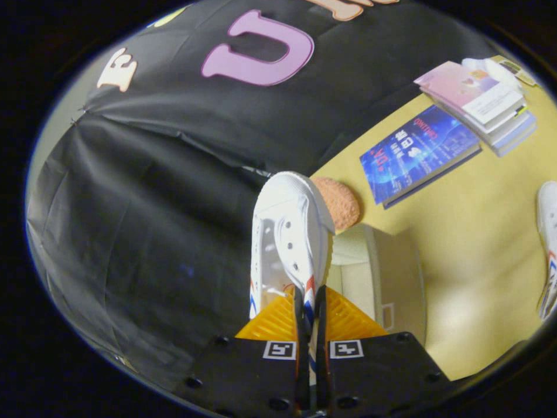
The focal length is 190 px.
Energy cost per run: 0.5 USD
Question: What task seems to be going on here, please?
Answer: The gripper seems to be moving a white shoe, perhaps into or out of the pale container.

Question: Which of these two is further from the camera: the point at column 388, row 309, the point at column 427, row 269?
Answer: the point at column 427, row 269

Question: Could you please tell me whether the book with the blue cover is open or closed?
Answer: It is closed.

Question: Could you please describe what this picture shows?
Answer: A gripper with orange fingers holds a white shoe above a pale open container, with books and another white shoe on a yellow surface and a black sheet decorated with colourful letters nearby.

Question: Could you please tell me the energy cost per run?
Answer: The energy cost per run is 0.5 USD.

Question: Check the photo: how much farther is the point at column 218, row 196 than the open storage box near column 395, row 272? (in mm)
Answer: 485 millimetres

